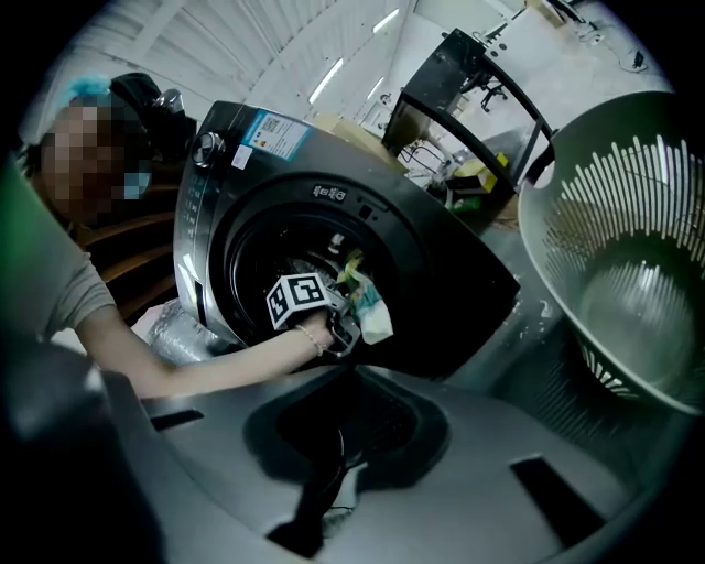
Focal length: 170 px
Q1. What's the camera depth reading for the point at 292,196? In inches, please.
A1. Approx. 9.7 in.

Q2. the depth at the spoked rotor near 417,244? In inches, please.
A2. This photo doesn't show any spoked rotor.

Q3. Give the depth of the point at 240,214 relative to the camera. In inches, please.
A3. Approx. 10.1 in.

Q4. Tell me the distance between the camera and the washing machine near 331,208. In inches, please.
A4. Approx. 10.2 in.

